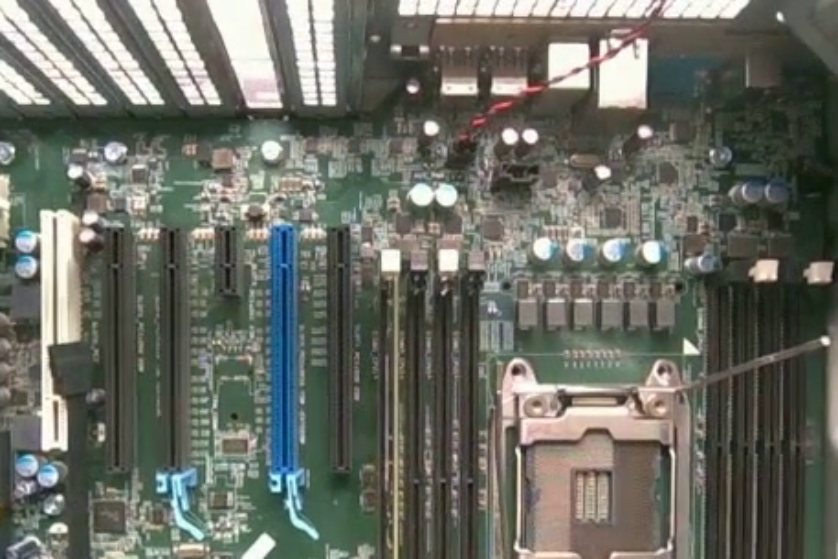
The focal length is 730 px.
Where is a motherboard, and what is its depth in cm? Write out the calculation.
Pixel: (400, 347)
Endpoints: (17, 480), (822, 408)
Span in pixels = √((822 − 17)² + (480 − 408)²) = 808 px
True span ≈ 30.8 cm
Depth = focal length × true span / span in pixels = 730 × 30.8 / 808 = 27.8 cm
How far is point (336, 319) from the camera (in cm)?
26.8
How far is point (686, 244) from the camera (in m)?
0.273
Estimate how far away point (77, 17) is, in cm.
19.2
